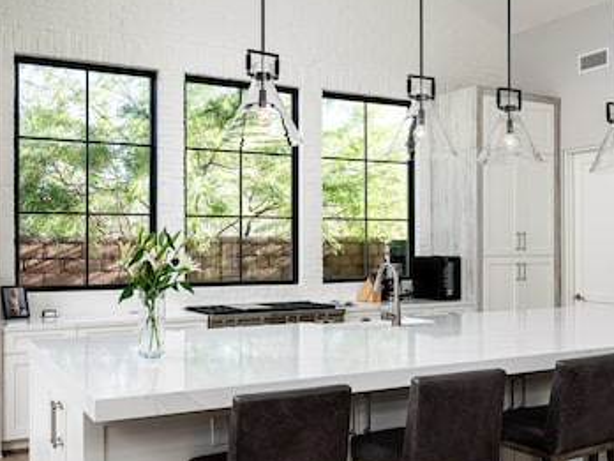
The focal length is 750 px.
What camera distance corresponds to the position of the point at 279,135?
3211 mm

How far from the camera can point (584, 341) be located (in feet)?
11.1

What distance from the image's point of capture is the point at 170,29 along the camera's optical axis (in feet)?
19.4

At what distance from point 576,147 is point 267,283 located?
3.12m

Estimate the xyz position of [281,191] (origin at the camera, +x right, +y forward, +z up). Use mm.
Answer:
(-211, 6465, 329)

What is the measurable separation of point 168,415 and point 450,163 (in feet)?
15.8

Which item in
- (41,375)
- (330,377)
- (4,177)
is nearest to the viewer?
(330,377)

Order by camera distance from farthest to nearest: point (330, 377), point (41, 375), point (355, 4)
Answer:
point (355, 4) > point (41, 375) > point (330, 377)

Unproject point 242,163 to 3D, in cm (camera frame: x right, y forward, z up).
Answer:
(-52, 630, 55)

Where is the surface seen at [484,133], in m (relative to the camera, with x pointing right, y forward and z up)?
(1.60, 6.72, 0.87)

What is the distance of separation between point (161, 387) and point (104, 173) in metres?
3.63

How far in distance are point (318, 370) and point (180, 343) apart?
2.92 feet

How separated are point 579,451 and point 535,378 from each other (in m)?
0.66

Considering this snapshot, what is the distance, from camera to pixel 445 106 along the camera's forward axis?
23.0 feet

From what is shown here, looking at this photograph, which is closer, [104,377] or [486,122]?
[104,377]

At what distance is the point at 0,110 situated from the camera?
17.7 feet

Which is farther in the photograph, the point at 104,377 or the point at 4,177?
the point at 4,177

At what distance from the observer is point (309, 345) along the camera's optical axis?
10.9 feet

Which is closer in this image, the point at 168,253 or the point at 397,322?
the point at 168,253

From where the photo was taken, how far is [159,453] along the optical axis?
8.87 ft

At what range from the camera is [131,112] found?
5903 mm

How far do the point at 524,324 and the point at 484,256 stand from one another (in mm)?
2538

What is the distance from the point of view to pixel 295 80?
6433mm
